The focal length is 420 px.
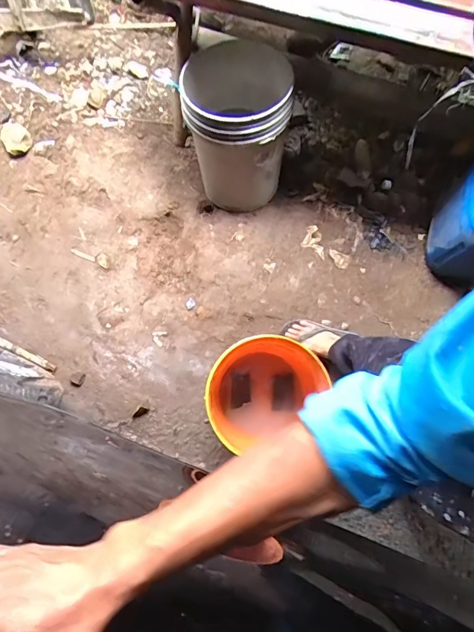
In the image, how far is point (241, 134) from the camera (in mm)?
1079

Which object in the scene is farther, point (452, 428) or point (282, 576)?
point (282, 576)

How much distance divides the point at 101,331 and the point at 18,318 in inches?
11.76

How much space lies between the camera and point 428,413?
10.58 inches

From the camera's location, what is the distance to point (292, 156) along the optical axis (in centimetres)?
144.9

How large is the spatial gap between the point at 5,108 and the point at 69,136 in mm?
321

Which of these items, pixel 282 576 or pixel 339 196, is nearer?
pixel 282 576

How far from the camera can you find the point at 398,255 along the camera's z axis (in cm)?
140.9

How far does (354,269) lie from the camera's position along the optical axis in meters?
1.383

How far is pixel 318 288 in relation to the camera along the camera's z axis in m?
1.406

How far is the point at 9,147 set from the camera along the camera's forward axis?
1488mm

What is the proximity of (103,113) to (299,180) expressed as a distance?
752 millimetres

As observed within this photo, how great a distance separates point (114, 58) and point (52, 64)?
0.768 ft

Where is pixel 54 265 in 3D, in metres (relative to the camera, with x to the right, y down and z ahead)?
(-0.618, -0.170, 1.436)

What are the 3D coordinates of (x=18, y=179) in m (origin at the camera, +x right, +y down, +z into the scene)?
(-0.771, -0.485, 1.498)

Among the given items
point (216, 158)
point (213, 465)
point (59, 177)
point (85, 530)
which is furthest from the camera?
point (59, 177)

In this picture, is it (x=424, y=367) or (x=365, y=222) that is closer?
(x=424, y=367)

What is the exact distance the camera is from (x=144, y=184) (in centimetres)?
147.2

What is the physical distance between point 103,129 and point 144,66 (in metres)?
0.300

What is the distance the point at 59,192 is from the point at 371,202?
107.0cm

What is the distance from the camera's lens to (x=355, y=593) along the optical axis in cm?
62.6

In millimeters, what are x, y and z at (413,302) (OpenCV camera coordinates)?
(558, -41, 1337)

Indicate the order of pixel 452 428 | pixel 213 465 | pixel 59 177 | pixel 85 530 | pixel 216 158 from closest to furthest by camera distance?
1. pixel 452 428
2. pixel 85 530
3. pixel 216 158
4. pixel 213 465
5. pixel 59 177
